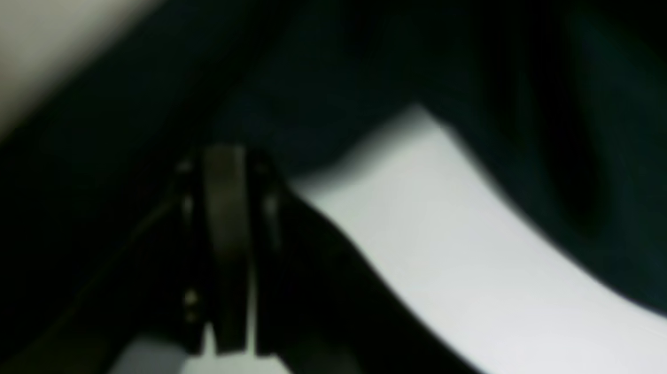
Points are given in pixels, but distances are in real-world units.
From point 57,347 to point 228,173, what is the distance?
0.159ft

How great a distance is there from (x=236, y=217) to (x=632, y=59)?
0.649 ft

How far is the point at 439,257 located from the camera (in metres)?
0.193

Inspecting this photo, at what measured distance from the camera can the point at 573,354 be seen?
209 mm

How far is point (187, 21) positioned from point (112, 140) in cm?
4.9

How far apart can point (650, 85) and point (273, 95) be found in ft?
0.513

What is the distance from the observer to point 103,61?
159 millimetres

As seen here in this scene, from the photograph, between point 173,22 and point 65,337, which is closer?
point 65,337

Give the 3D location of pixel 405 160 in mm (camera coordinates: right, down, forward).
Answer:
(25, -9, 190)

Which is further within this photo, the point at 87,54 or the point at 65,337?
the point at 87,54

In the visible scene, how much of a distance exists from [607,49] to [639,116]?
0.030 m

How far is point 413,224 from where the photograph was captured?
0.190 metres

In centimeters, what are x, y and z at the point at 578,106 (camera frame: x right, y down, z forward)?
(9.3, -3.1, 21.2)

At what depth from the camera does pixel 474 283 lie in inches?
7.76

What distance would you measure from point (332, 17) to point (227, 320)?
12.8 centimetres

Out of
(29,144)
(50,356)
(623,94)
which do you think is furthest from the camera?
(623,94)

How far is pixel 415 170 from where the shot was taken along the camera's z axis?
0.192 m

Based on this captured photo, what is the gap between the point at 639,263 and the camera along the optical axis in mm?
221

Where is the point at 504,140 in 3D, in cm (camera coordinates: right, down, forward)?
(6.4, -1.7, 20.3)

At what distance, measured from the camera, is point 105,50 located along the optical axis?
16.0cm

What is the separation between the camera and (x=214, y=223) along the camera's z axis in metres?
0.090

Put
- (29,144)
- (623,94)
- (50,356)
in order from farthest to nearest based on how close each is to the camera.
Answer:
(623,94) > (29,144) > (50,356)

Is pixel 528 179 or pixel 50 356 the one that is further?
pixel 528 179
